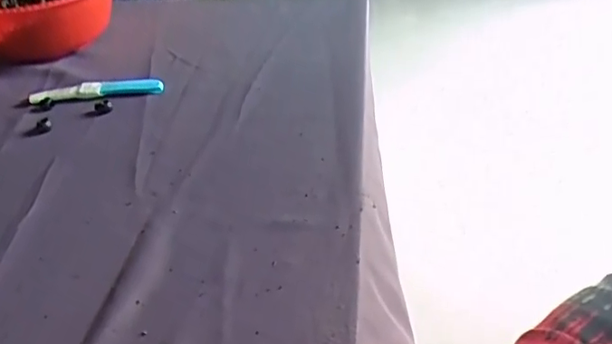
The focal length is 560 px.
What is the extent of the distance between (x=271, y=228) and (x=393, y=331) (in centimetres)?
12.6

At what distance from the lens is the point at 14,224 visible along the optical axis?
476mm

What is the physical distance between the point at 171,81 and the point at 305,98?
18.3 cm

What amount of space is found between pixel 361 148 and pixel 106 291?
262 mm

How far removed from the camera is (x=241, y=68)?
65.3cm

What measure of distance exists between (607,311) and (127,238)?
13.64 inches

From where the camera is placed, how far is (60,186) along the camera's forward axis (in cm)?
52.3

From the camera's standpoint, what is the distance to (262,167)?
512mm

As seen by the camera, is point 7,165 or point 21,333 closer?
point 21,333

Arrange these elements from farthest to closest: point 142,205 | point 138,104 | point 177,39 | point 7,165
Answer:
point 177,39 > point 138,104 > point 7,165 > point 142,205

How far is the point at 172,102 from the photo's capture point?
0.607m

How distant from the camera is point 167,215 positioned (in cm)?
47.3

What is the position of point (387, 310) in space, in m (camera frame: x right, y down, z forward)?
(0.061, 0.104, 0.418)

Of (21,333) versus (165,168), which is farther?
(165,168)

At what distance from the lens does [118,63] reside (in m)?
0.742

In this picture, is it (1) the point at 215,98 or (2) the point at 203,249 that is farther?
(1) the point at 215,98

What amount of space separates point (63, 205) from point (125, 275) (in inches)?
4.92

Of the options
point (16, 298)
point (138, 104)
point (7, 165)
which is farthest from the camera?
point (138, 104)

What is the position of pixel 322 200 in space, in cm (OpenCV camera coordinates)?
(1.5, 2.5, 48.4)

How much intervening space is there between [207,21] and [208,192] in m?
0.404

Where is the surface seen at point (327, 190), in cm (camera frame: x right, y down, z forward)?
(1.9, 1.6, 49.5)

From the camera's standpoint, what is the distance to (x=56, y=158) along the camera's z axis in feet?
1.830

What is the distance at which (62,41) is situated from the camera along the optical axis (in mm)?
733
